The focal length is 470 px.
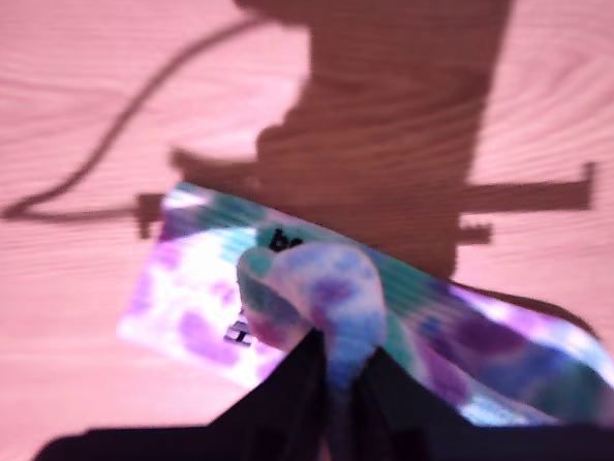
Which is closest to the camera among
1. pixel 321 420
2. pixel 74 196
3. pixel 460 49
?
pixel 321 420

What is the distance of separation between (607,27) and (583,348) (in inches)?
5.03

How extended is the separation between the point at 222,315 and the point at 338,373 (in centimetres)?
10.6

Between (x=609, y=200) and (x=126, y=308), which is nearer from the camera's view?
(x=609, y=200)

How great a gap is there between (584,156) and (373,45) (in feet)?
0.315

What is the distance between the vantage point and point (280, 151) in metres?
0.195

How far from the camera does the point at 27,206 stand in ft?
0.680

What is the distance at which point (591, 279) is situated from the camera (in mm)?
195

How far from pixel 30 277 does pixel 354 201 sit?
147 millimetres

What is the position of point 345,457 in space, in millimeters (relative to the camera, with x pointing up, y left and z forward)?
(-51, -9, 106)

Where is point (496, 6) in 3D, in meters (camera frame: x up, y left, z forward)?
(0.086, -0.073, 0.180)

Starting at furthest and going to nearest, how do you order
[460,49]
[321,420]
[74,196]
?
[74,196] > [460,49] > [321,420]

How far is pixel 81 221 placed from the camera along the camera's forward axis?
20.6 cm

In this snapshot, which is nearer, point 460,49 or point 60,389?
point 460,49

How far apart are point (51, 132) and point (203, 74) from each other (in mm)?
70

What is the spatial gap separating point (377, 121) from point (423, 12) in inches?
1.74

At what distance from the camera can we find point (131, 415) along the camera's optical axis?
21.9 centimetres

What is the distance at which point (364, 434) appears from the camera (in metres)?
0.097

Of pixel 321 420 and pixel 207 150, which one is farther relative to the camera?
pixel 207 150

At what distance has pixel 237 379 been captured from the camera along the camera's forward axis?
0.212 metres

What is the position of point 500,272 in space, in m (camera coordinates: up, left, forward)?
(-0.018, -0.083, 0.197)

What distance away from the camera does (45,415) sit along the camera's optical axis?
0.222m

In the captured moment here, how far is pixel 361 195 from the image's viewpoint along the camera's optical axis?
0.196 meters
